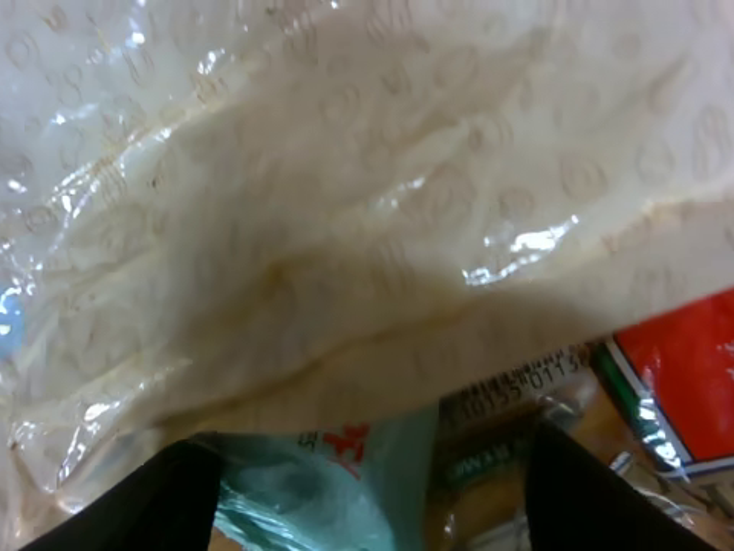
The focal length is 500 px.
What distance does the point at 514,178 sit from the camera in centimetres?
8.3

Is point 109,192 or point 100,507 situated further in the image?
point 109,192

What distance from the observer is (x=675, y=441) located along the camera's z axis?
0.259 feet

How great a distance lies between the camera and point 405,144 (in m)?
0.085

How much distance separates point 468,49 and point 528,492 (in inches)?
2.91

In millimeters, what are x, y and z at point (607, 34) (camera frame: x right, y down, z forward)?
(40, -40, 81)

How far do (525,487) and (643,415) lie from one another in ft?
0.074

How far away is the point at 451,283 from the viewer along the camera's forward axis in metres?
0.084

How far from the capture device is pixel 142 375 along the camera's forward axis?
0.092 meters

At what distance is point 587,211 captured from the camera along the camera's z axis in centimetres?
8.3

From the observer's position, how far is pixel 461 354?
0.083m

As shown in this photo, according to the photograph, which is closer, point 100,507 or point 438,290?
point 100,507

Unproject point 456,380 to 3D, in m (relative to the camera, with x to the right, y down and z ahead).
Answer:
(0.015, 0.017, 0.083)

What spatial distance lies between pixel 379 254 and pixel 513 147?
2.9 cm

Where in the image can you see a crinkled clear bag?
[332,215]

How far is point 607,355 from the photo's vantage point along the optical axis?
0.080m

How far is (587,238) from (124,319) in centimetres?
8.4

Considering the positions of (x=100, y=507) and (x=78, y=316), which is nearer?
(x=100, y=507)
